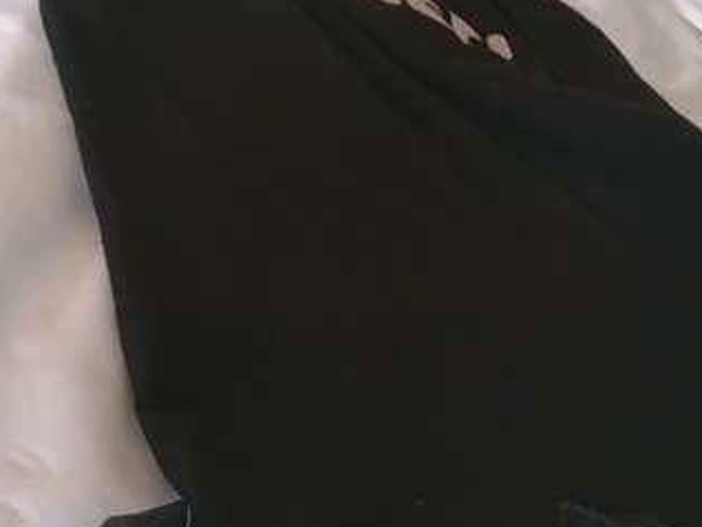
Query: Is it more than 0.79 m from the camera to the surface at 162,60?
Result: nope
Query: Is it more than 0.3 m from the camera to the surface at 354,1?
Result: yep
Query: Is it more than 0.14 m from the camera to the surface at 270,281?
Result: yep
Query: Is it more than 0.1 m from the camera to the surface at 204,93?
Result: yep
